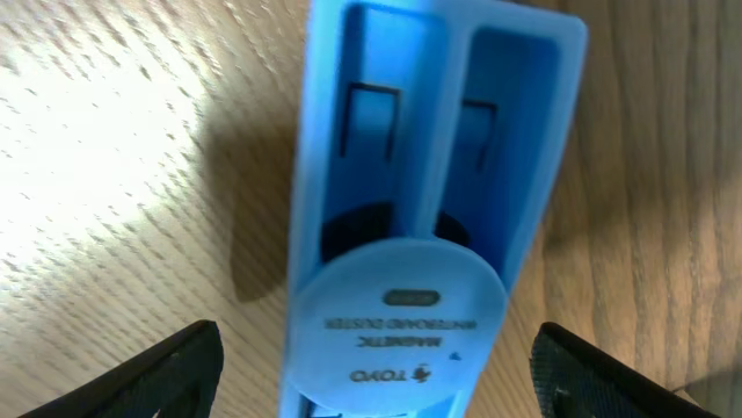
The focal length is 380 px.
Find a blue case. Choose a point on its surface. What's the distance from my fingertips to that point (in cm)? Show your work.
Where the fingertips would meet: pixel (370, 342), depth ≈ 9.5 cm
Blue case: pixel (442, 77), depth ≈ 6.8 cm
Ahead = object depth - fingertip depth = 6.8 - 9.5 = -2.7 cm
Right of the fingertips ≈ 1.3 cm
Down from the fingertips ≈ -5.8 cm
Total distance = √(ahead² + right² + down²) = √((-2.7)² + 1.3² + (-5.8)²) = 6.5 cm
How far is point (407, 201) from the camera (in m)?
0.079
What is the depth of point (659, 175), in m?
0.112
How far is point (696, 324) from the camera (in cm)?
14.8
